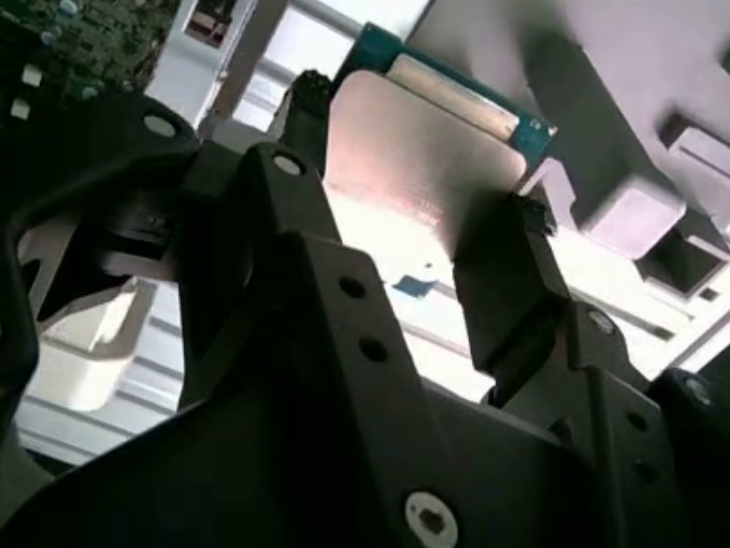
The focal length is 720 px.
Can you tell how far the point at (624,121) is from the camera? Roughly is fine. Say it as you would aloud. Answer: Two hundred seventy-eight millimetres
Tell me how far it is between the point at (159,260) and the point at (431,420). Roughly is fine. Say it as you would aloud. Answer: Fifty-three millimetres
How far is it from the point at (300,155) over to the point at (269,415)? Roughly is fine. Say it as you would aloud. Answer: Fifty millimetres
